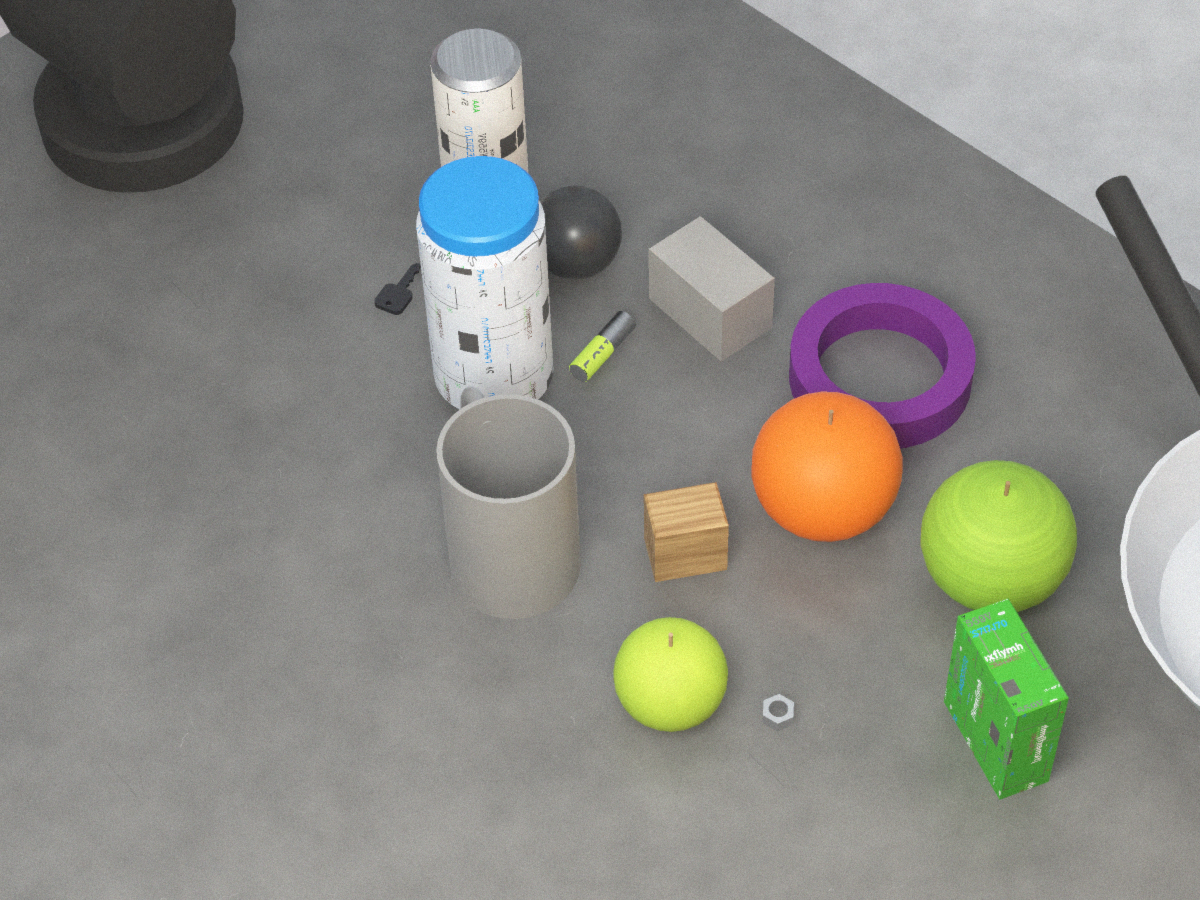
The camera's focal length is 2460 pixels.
**Tell me the distance from the camera to the box near (1004, 698).**
about 4.0 ft

**For the log: distance between the box near (1004, 698) and the block near (685, 531)?**
about 0.7 ft

**Quick one: depth of the mug near (510, 535)?**
about 4.2 ft

**Compare the depth of pixel (1049, 153) and pixel (581, 380). Which is farther?**
pixel (1049, 153)

**Give the 3D distance separating pixel (487, 335) and the mug near (510, 535).**
about 0.5 ft

**If I'm looking through this camera, how far away is pixel (203, 11)?**
about 4.9 ft

**How far away does the block near (685, 531) sit from the point where this was shot?**
about 4.4 ft

**What depth does the camera see pixel (497, 519) at?**
about 4.2 ft

